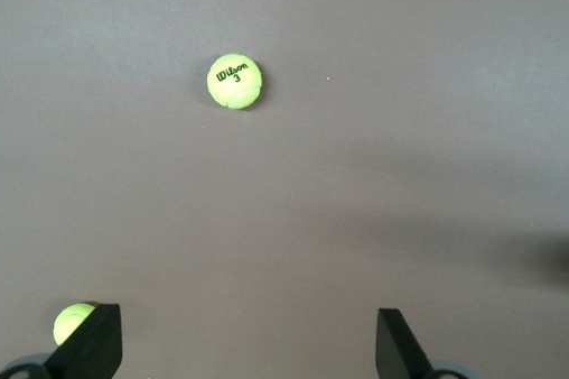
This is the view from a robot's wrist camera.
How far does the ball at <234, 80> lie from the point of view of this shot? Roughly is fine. roughly 53 cm
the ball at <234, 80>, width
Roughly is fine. roughly 7 cm
